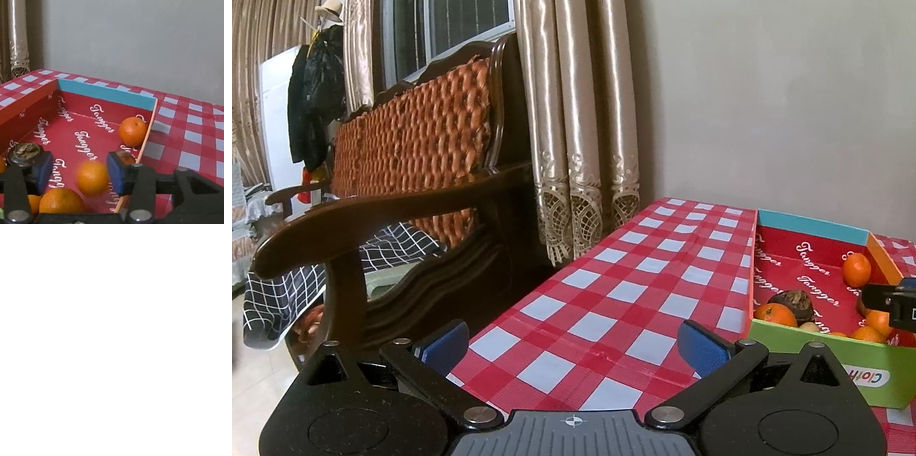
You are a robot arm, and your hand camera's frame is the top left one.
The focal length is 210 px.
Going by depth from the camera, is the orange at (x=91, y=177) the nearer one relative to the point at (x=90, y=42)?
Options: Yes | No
Yes
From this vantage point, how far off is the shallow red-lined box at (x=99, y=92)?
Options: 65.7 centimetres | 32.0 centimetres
32.0 centimetres
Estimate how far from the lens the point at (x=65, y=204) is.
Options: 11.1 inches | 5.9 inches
5.9 inches
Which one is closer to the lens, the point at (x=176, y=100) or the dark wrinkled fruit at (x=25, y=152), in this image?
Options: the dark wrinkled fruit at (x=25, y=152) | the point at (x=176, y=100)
the dark wrinkled fruit at (x=25, y=152)
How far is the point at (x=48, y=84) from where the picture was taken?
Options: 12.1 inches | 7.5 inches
12.1 inches
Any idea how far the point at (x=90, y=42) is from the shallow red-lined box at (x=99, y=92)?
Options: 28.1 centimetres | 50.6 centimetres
28.1 centimetres
